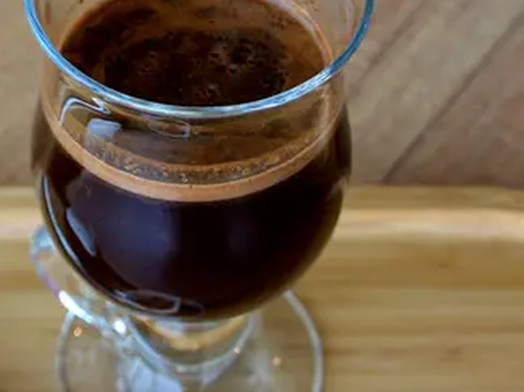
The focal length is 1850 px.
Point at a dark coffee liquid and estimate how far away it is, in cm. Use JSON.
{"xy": [199, 216], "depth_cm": 39.7}
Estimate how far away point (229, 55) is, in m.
0.420
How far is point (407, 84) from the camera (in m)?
0.514
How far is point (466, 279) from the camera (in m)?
0.476
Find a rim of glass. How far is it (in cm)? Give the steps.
Position in the image: (173, 108)
Edges: (24, 8), (373, 2)
Apparent span = √((373 - 24)² + (8 - 2)²) = 349 px
Actual span ≈ 7.2 cm
Depth = focal length × actual span / apparent span = 1850 × 7.2 / 349 = 38.2 cm
